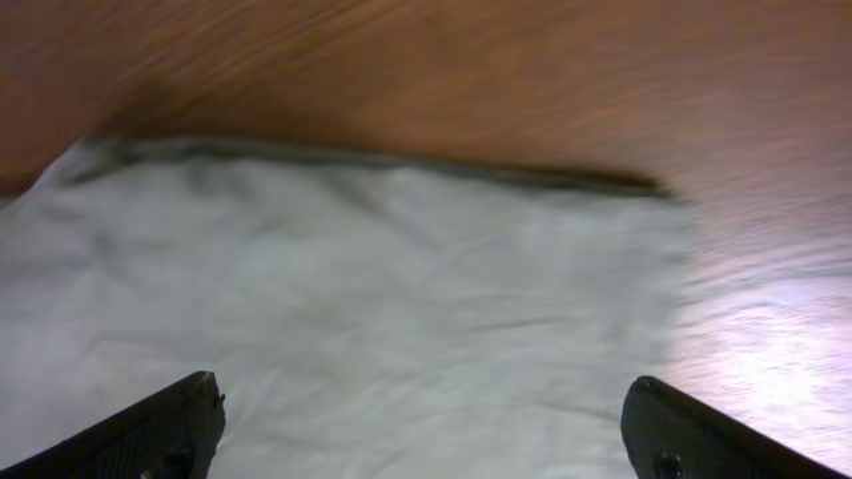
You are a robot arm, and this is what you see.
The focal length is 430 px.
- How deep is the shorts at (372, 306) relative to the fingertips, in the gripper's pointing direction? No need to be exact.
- 0.11m forward.
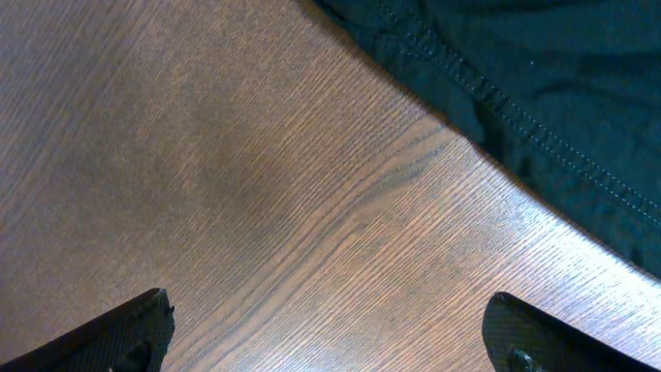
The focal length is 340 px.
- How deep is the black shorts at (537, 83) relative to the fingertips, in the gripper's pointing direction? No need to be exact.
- 0.11m forward.
